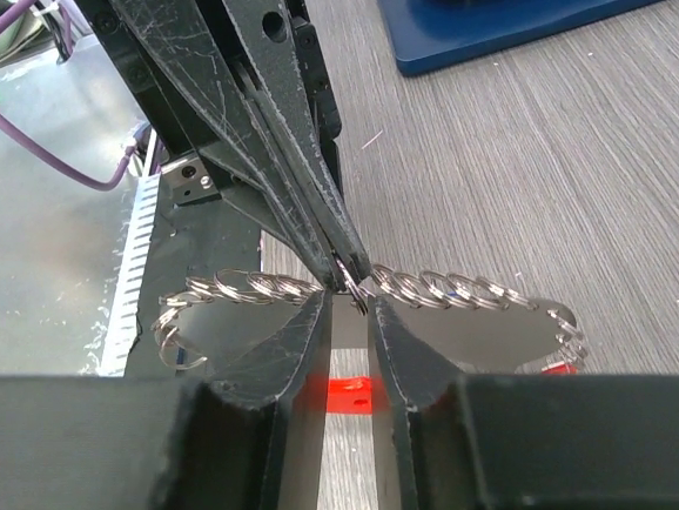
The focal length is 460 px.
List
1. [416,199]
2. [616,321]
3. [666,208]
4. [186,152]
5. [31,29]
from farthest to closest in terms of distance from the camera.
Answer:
[31,29]
[416,199]
[666,208]
[616,321]
[186,152]

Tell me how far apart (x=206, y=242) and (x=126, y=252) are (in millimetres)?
79

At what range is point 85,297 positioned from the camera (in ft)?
1.263

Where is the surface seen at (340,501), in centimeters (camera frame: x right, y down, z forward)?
(0.0, 13.2, 24.7)

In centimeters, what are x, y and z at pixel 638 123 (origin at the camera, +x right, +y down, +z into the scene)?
(20.9, -9.2, 31.1)

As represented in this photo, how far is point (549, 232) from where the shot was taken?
0.290 meters

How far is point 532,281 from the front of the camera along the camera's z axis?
0.907 ft

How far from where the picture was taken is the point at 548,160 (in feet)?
1.043

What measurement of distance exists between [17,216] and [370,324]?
498 mm

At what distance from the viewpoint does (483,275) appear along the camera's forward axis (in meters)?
0.288

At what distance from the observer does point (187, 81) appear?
13.7cm

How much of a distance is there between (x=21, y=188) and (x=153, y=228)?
215 millimetres

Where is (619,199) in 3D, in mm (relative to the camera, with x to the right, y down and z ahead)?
(180, -36, 287)

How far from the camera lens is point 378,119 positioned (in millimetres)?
391

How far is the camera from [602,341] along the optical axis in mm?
247

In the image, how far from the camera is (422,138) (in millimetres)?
364

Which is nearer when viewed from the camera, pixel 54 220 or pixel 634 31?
pixel 634 31

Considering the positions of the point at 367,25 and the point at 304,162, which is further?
the point at 367,25

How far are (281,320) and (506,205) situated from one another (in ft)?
0.688

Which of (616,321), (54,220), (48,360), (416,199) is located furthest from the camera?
(54,220)

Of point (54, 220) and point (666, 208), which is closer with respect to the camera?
point (666, 208)

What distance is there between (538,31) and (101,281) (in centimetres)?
42.1

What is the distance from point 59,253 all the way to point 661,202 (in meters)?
0.482
